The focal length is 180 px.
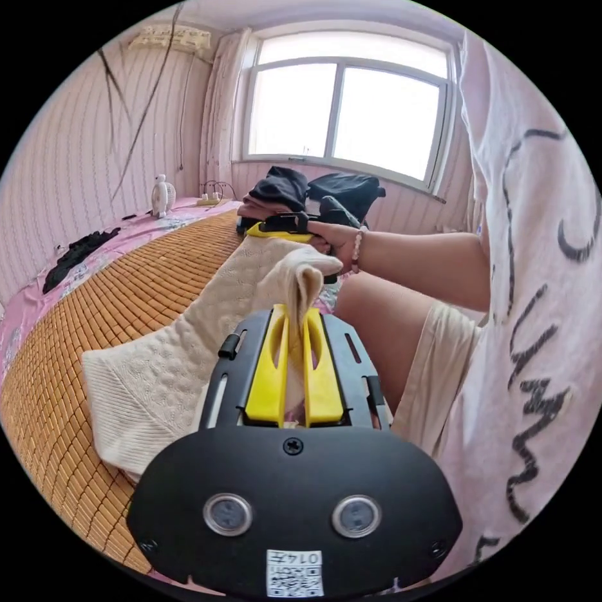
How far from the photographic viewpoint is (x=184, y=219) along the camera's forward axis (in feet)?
3.65

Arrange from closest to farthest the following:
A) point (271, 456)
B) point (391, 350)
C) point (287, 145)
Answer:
point (271, 456), point (391, 350), point (287, 145)

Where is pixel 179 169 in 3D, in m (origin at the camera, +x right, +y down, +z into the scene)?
(-1.566, -1.714, 1.662)

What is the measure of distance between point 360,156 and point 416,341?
217.3 centimetres

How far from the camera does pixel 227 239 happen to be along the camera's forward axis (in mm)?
868

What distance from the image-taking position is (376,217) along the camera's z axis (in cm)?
173.3

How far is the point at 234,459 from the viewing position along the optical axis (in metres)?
0.04

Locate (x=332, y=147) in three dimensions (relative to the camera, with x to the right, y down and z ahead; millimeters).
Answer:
(360, -1752, 1624)

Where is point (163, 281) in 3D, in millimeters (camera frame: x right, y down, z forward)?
(-494, -74, 545)

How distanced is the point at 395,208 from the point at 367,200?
1.11 m

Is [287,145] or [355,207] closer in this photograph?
[355,207]

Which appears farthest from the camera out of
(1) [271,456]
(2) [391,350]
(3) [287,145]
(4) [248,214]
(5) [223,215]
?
(3) [287,145]

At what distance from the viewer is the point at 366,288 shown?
456 millimetres

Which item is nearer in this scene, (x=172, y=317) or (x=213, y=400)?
(x=213, y=400)

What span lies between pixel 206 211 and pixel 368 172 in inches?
66.03

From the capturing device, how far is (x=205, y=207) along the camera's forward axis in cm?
141.5

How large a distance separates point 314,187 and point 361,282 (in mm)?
653

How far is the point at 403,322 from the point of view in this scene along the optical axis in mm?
342

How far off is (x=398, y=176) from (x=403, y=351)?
204.9 cm

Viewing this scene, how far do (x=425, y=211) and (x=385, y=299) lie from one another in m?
1.79

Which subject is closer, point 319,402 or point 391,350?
point 319,402

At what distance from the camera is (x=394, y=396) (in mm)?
309

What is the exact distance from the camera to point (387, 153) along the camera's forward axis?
57.24 inches
